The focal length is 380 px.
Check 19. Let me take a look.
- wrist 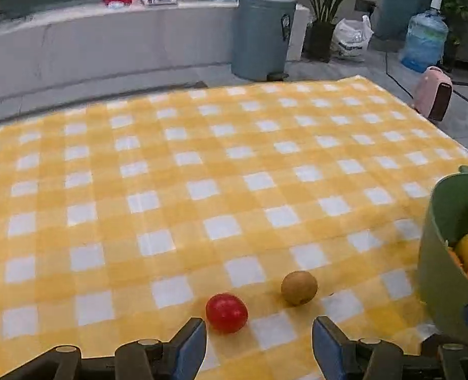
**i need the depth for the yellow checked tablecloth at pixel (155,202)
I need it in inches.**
Roughly 14.6 inches from the viewpoint.

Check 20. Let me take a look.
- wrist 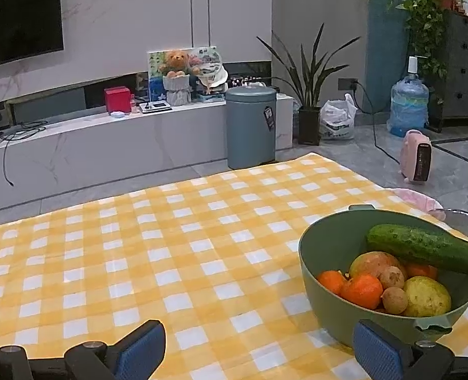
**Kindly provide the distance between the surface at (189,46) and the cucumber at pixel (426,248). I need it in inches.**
Somewhere around 76.4 inches.

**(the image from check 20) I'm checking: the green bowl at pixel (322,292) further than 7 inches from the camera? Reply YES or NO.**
YES

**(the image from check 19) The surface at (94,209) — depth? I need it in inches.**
14.0 inches, roughly.

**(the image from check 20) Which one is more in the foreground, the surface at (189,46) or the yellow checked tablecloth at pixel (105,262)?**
the yellow checked tablecloth at pixel (105,262)

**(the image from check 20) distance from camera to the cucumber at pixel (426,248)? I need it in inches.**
The camera is 14.1 inches from the cucumber at pixel (426,248).

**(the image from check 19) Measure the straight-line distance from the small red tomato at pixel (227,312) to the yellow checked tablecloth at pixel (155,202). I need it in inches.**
~6.1 inches

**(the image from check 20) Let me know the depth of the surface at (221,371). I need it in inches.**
Around 13.1 inches.

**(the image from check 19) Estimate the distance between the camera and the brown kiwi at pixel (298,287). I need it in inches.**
11.0 inches or so.

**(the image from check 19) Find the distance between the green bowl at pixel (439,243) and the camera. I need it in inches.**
It's roughly 9.7 inches from the lens.

